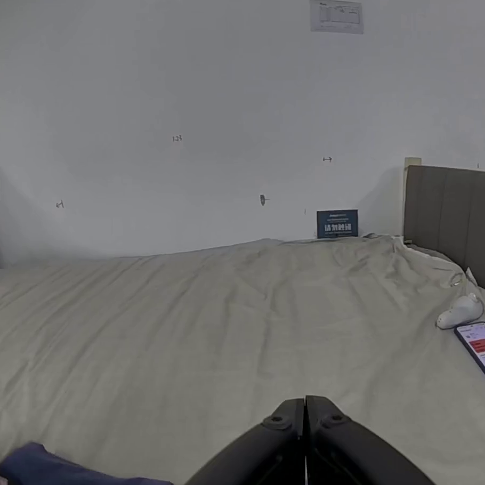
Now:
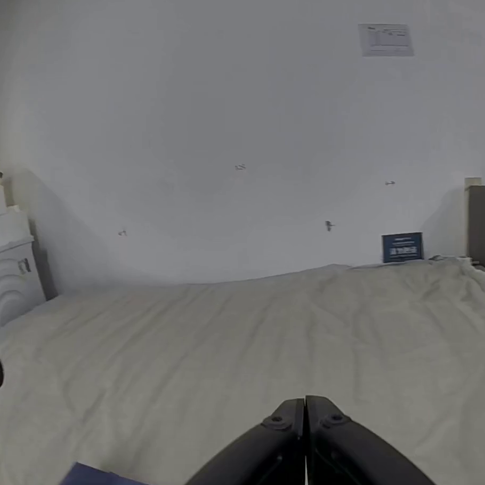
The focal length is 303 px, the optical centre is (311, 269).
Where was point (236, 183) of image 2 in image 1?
[172, 154]
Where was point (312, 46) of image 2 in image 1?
[258, 19]
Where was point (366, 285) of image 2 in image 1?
[295, 260]
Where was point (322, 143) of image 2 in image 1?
[260, 116]
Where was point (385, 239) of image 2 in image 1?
[319, 215]
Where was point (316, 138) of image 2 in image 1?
[255, 112]
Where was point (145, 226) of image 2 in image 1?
[82, 198]
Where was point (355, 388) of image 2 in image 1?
[260, 360]
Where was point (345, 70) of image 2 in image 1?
[289, 44]
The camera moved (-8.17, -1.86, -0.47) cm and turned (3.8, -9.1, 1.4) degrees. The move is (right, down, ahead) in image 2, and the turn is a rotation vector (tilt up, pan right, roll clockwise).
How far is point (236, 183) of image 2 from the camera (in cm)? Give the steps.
Same point in image 1: (172, 154)
Lens distortion: too large to triangulate
Depth ≈ 120.9 cm
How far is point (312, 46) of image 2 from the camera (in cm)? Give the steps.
Same point in image 1: (258, 19)
Lens distortion: too large to triangulate
Depth ≈ 104.0 cm
